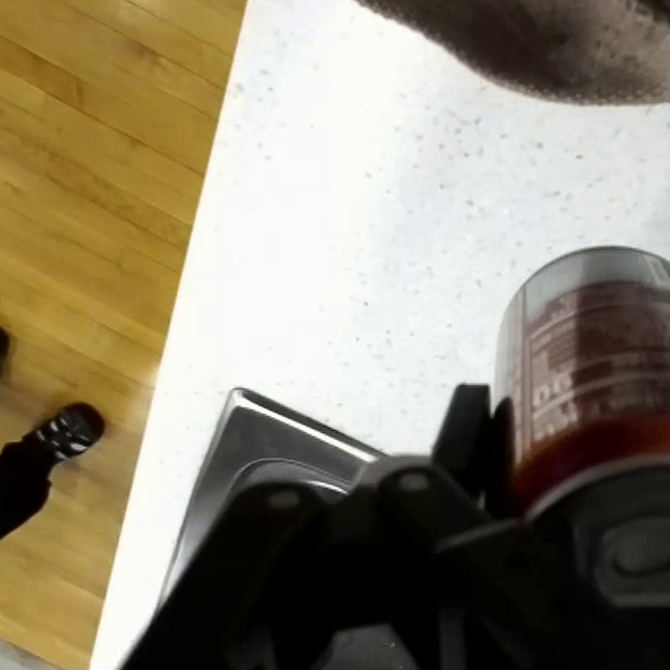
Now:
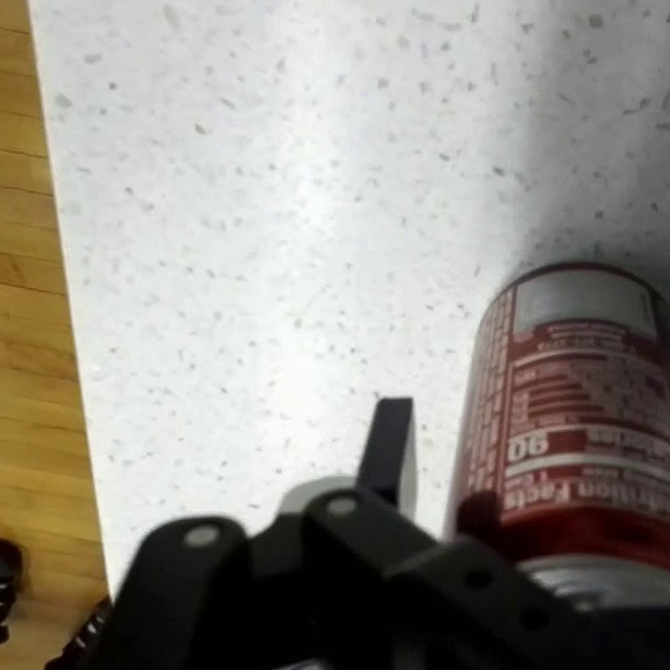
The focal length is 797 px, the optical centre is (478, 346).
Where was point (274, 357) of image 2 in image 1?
[302, 262]
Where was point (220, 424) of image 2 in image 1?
[257, 290]
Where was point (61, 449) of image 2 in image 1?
[72, 262]
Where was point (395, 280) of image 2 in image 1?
[385, 241]
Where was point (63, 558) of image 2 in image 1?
[46, 358]
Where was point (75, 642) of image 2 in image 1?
[36, 434]
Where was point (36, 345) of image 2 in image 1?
[77, 165]
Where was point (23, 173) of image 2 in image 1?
[110, 10]
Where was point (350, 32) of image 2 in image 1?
[397, 106]
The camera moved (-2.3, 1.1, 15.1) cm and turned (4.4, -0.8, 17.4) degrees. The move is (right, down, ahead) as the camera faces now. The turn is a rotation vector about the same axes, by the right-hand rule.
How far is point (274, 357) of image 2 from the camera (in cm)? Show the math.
Match in image 1: (302, 262)
Lens distortion: small
Corrected for the turn = (302, 262) rotated by (-4.4, 0.8, -17.4) degrees = (306, 377)
Disparity in x = 306 - 274 = 32 px
Pixels from centre = 306 - 478 = -172 px
Depth = (focal length · move right - pixels from centre · move ahead) / disparity = (797 · (-2.3) - (-172) · 15.1) / 32 = (-1833.1 - (-2597.2)) / 32 = 764.1 / 32 = 23.9 cm
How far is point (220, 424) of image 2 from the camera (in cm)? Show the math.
Match in image 1: (257, 290)
Lens distortion: small
Corrected for the turn = (257, 290) rotated by (-4.4, 0.8, -17.4) degrees = (271, 417)
Disparity in x = 271 - 220 = 51 px
Pixels from centre = 271 - 478 = -207 px
Depth = (focal length · move right - pixels from centre · move ahead) / disparity = (797 · (-2.3) - (-207) · 15.1) / 51 = (-1833.1 - (-3125.7)) / 51 = 1292.6 / 51 = 25.3 cm
